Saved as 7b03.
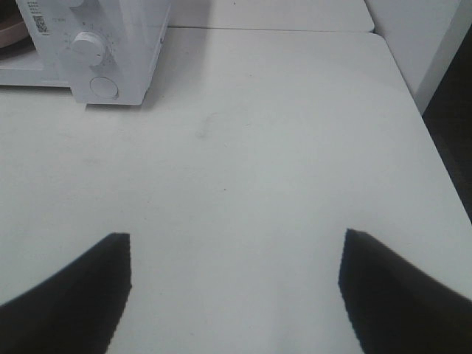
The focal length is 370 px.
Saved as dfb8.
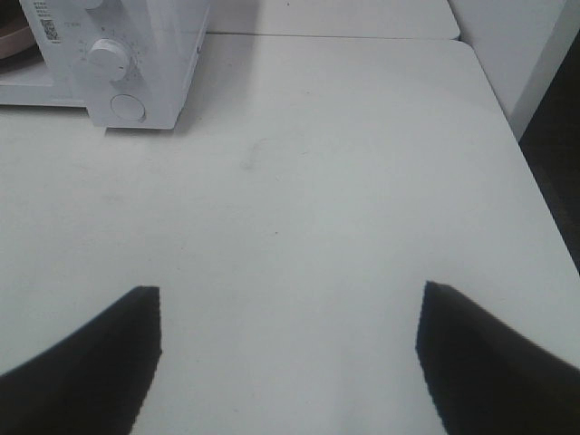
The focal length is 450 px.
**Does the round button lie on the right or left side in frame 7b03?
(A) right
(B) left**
B

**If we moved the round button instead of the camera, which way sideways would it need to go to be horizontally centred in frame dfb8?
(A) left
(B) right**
B

